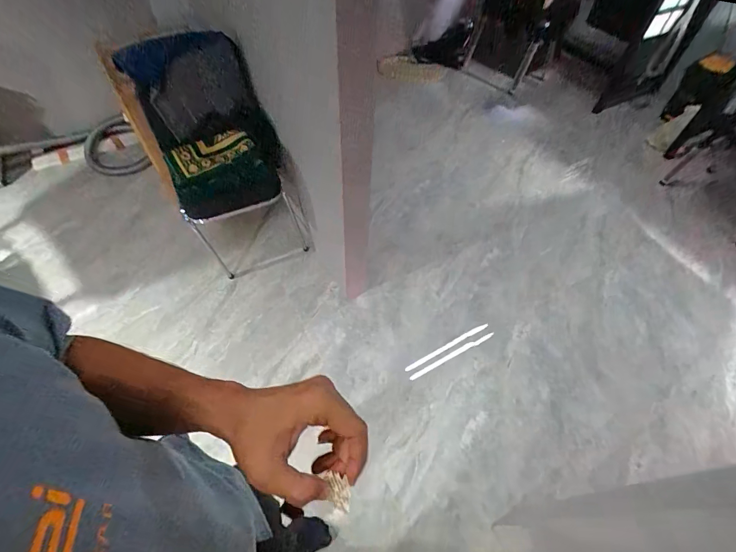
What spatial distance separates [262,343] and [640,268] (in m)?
1.740

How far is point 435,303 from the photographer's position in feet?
5.449

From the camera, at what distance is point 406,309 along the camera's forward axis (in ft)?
5.385

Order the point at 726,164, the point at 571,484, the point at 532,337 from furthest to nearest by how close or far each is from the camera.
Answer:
the point at 726,164 → the point at 532,337 → the point at 571,484

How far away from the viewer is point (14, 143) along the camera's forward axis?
6.181ft

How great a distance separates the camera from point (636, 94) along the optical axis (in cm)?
217.3

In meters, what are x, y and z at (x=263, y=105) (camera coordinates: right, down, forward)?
(-0.405, -0.657, 1.425)

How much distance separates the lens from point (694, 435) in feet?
4.021

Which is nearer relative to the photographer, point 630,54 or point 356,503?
point 356,503

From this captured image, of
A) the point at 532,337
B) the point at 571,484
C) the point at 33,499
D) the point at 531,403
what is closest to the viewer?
the point at 33,499

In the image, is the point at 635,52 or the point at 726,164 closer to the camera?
the point at 726,164

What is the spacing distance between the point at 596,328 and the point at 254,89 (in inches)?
68.66

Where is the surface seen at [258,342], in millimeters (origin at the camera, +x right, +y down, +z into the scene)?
(-467, 284, 1573)

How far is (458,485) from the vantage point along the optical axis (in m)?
1.232

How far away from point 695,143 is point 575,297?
1124 mm

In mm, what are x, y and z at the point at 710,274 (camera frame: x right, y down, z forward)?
(1528, -4, 1644)

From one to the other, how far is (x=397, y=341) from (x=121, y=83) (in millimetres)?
1444

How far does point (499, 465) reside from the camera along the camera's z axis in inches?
48.71

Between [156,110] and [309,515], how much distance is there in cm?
157.9

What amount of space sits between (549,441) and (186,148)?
66.34 inches

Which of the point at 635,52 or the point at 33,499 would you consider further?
the point at 635,52

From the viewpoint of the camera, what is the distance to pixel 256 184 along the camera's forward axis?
1480 millimetres

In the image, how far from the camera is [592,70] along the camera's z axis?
6.880ft
